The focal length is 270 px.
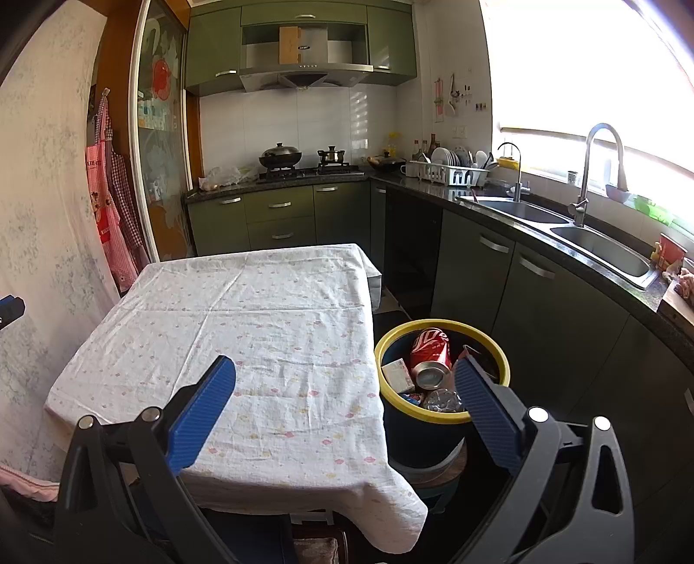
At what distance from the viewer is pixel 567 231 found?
66.4cm

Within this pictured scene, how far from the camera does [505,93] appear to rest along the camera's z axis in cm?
101.7

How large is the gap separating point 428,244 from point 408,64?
156.3cm

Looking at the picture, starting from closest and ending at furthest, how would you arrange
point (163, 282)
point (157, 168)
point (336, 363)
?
point (336, 363) < point (163, 282) < point (157, 168)

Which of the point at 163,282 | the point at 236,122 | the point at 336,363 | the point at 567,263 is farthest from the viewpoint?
the point at 236,122

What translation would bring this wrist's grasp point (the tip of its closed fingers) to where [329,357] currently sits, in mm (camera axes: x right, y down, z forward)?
(-21, 64, 230)

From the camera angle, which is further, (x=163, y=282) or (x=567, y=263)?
(x=163, y=282)

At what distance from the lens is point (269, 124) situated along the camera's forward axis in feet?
5.96

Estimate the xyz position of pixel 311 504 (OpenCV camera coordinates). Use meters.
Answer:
(-0.034, 0.227, 0.205)

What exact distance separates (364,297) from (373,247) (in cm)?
145.2

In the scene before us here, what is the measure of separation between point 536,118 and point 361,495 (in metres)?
1.60

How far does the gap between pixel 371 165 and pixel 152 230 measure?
1564 millimetres

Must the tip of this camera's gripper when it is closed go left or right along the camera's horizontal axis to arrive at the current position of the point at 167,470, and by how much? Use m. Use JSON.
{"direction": "left", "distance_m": 0.045}

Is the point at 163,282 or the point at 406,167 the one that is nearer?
the point at 163,282

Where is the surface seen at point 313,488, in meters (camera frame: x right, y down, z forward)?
(-0.029, 0.193, 0.197)

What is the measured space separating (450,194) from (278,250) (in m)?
0.80

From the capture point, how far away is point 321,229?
1.81m

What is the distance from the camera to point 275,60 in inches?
57.73

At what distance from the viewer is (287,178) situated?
5.524 feet

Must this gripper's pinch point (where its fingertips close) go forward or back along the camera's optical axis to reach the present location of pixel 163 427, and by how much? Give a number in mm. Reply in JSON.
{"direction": "back", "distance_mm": 70}

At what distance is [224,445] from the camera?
0.23 m

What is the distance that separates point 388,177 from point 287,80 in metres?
1.08

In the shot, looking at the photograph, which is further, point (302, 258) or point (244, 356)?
point (302, 258)

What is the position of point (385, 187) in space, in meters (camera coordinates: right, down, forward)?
(0.246, -0.580, 1.500)

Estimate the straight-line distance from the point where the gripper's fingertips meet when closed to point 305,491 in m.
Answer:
0.18

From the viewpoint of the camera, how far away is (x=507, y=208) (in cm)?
97.1

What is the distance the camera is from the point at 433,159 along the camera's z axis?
1.53 meters
